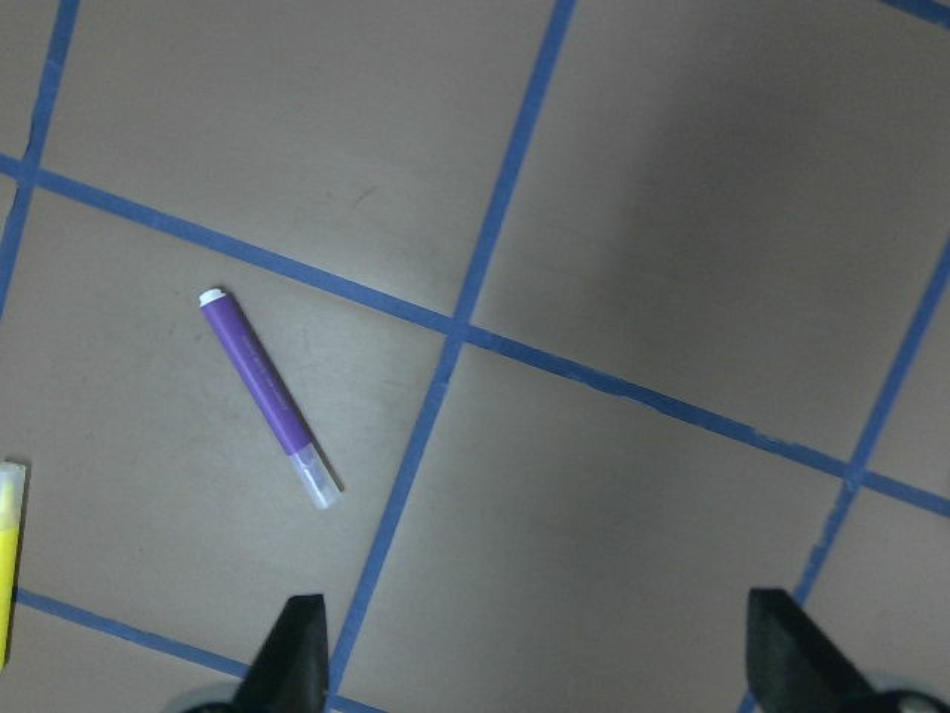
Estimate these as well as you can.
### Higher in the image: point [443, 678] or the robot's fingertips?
In the image, the robot's fingertips appear higher than point [443, 678].

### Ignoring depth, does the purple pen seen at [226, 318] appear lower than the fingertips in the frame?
No.

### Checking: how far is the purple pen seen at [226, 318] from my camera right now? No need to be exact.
Estimated at 37 centimetres.

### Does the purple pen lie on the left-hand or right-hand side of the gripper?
Easy: left.

